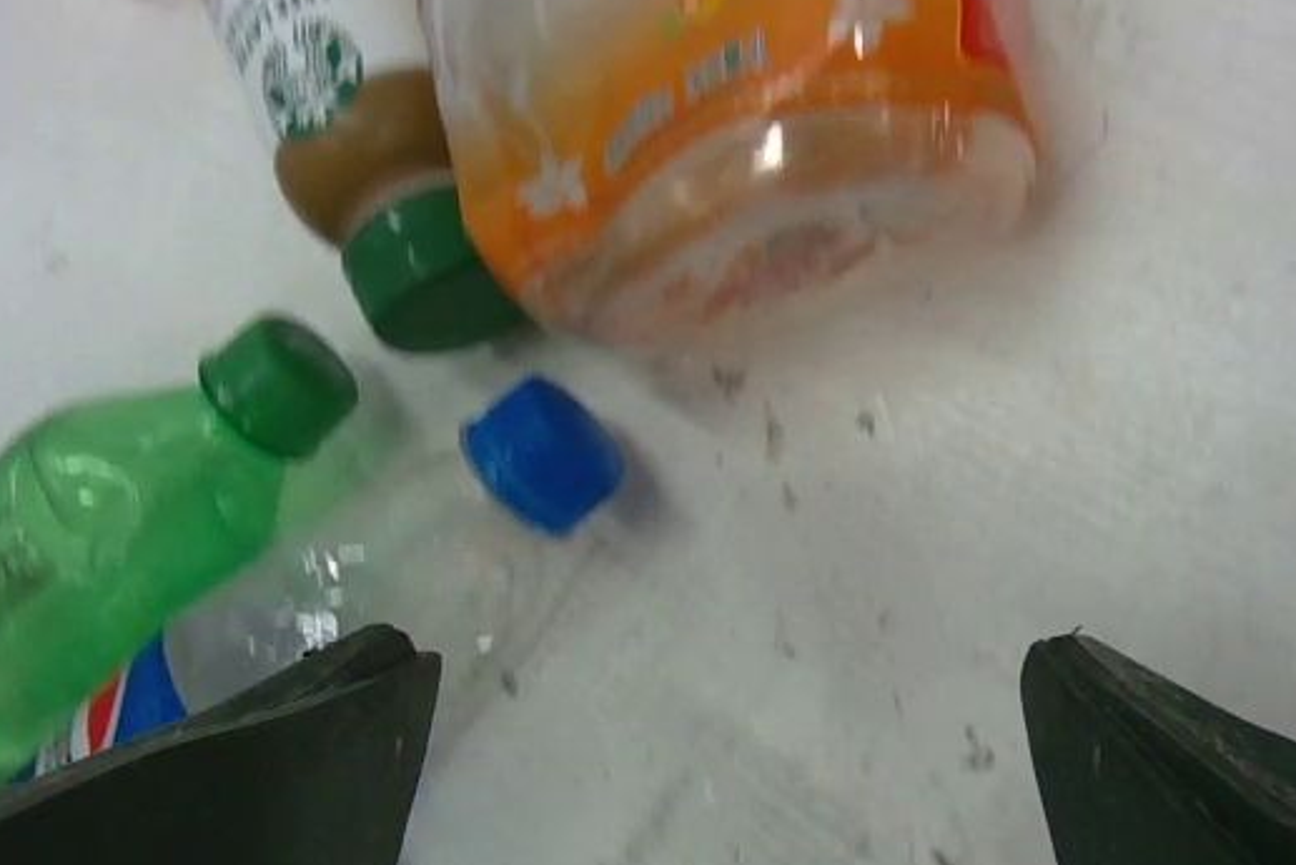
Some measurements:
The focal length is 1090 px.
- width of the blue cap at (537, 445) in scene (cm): 2.8
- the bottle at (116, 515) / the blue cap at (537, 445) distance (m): 0.105
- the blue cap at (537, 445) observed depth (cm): 21.2
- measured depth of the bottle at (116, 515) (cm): 24.1
